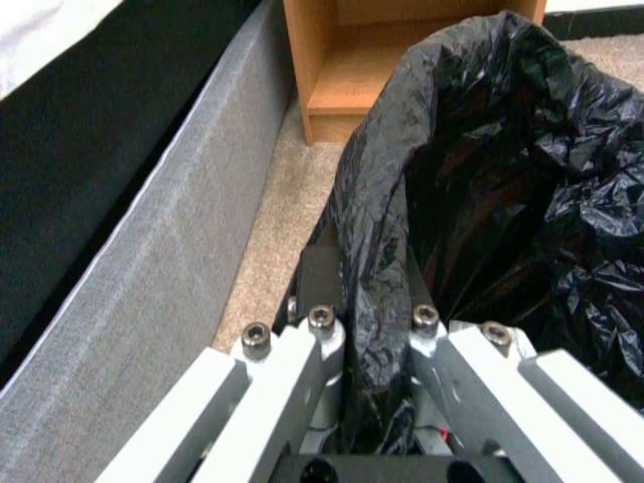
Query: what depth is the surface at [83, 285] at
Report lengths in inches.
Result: It's about 12.6 inches away.
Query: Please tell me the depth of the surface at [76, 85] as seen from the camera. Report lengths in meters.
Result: I'd say 0.319 meters.
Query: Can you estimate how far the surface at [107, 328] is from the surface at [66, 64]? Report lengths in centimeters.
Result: approx 19.1 centimeters
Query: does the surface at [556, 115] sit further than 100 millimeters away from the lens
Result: yep
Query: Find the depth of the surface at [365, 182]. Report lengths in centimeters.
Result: 11.6 centimeters, roughly.
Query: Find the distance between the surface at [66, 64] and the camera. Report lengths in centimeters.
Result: I'd say 30.7 centimeters.
